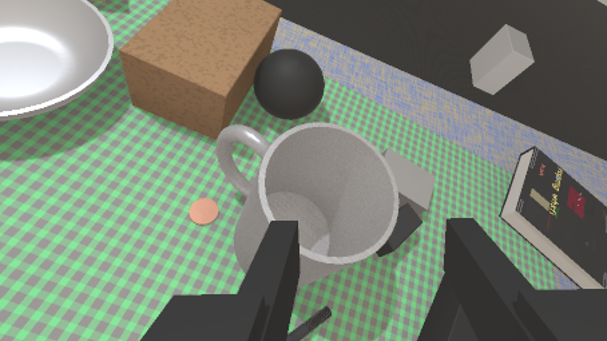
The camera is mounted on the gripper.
Input: You're looking through the wrist camera. How would you move to aim straight at the bowl seen at x=3, y=46?
Output: Left: 266 mm, up: 81 mm
Input: How far past the fingertips, in the pointing direction, is the coin seen at x=203, y=211?
Output: 110 mm
Input: How far in front of the tool tip does the block seen at x=411, y=181 sit along the gripper's axis, ignoring sideways offset?
Output: 178 mm
